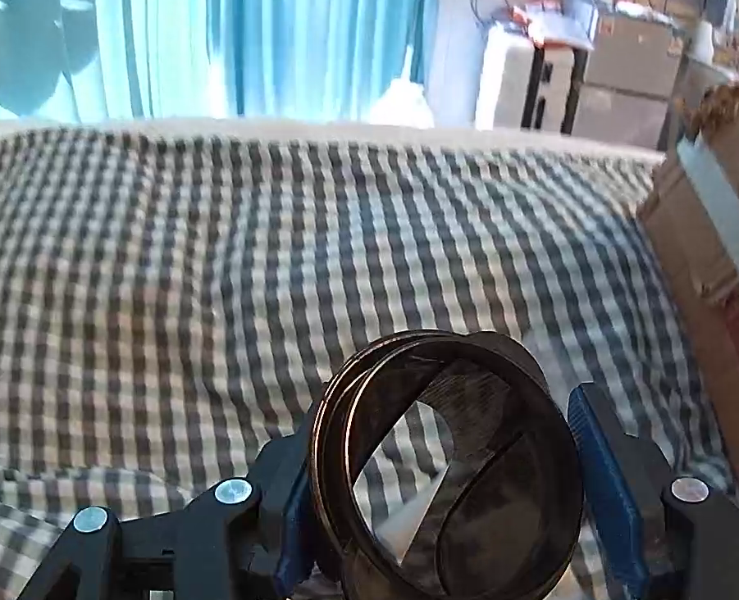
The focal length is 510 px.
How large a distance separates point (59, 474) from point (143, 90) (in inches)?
55.16

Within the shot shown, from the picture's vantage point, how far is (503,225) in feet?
1.26

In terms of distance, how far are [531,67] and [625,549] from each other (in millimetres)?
1776

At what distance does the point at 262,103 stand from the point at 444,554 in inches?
91.32

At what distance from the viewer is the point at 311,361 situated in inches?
13.22

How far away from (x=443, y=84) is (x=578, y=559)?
2.07 meters

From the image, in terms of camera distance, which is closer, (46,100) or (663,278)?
(663,278)

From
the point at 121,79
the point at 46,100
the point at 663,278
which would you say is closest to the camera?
the point at 663,278

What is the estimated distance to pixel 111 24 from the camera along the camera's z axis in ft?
3.35

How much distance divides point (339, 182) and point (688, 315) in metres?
0.31

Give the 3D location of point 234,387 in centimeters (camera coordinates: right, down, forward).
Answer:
(-9.4, 6.0, 33.7)

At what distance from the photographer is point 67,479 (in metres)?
0.24

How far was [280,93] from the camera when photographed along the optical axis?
7.005 feet

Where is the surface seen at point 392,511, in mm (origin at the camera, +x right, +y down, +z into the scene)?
(9, 119, 269)

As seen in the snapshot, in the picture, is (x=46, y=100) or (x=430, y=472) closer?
(x=430, y=472)

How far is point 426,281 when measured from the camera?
35.3 centimetres

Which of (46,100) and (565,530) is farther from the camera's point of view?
(46,100)

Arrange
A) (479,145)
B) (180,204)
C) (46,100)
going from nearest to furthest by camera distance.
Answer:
1. (180,204)
2. (479,145)
3. (46,100)

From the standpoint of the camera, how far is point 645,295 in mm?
345

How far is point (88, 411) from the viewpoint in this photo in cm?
29.7

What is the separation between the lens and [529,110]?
1.65m

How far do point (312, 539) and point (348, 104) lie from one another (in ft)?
7.42

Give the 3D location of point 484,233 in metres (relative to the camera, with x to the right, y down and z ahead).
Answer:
(0.087, -0.051, 0.375)
